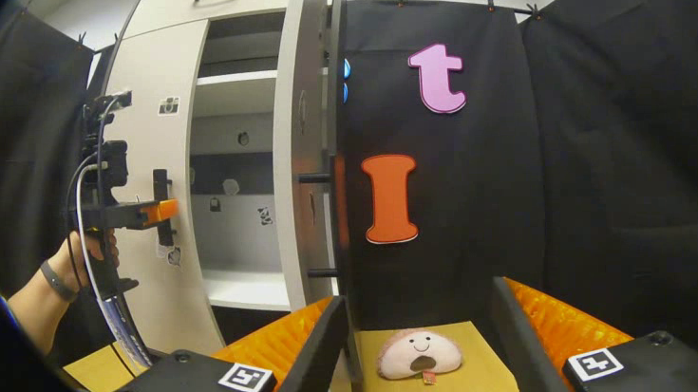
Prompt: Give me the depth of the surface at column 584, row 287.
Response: 27.5 in

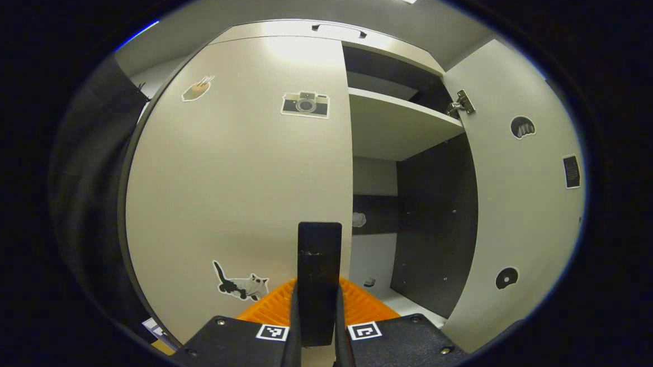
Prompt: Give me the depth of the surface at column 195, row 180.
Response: 5.1 in

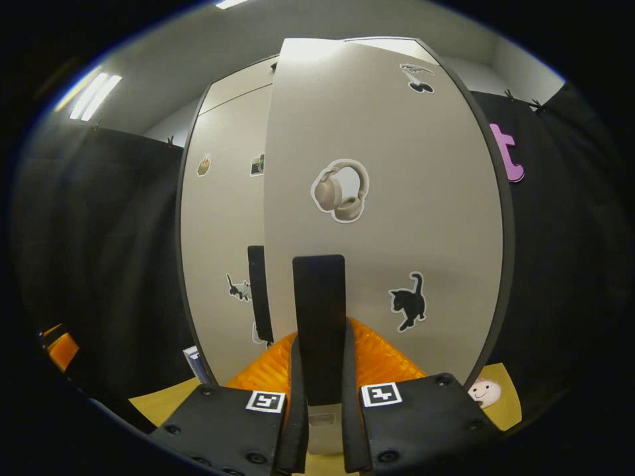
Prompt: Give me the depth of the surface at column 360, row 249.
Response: 5.8 in

